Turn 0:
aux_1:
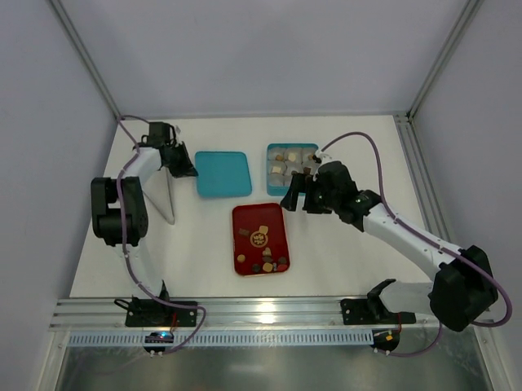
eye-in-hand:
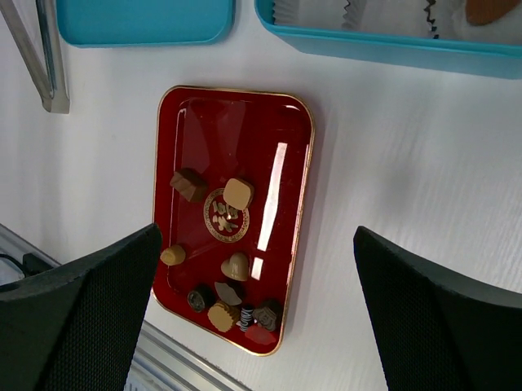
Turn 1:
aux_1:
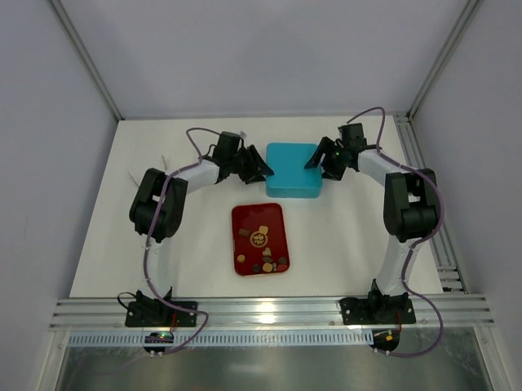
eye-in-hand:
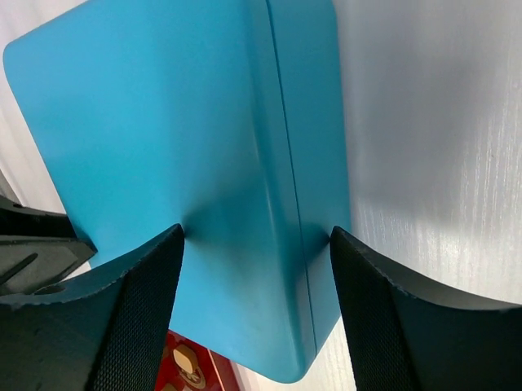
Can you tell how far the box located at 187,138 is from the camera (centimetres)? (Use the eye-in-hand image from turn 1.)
roughly 12.0 centimetres

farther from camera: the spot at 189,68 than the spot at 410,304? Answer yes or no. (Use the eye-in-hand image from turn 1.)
yes

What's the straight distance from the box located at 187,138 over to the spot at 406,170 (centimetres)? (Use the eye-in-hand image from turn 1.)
roughly 10.0 centimetres

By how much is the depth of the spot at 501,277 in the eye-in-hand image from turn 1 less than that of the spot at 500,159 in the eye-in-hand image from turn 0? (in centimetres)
6.4 centimetres

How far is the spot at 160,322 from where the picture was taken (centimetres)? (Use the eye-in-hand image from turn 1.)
roughly 11.6 centimetres

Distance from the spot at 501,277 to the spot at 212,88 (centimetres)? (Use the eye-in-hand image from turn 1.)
roughly 14.7 centimetres

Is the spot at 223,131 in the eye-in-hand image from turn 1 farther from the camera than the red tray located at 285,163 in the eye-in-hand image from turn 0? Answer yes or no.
no

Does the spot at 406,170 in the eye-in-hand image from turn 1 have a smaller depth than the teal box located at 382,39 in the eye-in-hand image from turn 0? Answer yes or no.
yes

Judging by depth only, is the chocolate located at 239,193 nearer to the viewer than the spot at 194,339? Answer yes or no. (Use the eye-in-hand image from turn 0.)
yes

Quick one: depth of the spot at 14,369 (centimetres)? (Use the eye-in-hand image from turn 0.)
roughly 6.5 centimetres

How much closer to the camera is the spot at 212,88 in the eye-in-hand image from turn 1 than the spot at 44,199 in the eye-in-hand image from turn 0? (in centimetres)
38.3 centimetres

